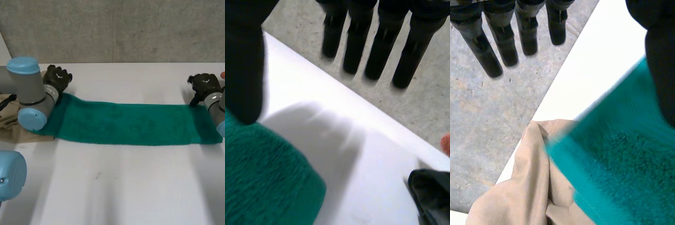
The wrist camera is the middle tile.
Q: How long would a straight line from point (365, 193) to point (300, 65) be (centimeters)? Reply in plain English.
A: Measured in 3D, the distance from point (365, 193) to point (300, 65) is 31.0 centimeters.
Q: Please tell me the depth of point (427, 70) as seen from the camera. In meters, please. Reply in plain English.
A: From the lens, point (427, 70) is about 0.433 meters away.
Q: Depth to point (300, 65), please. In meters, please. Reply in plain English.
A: Measured from the camera, point (300, 65) is 0.390 meters away.
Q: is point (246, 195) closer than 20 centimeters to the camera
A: Yes.
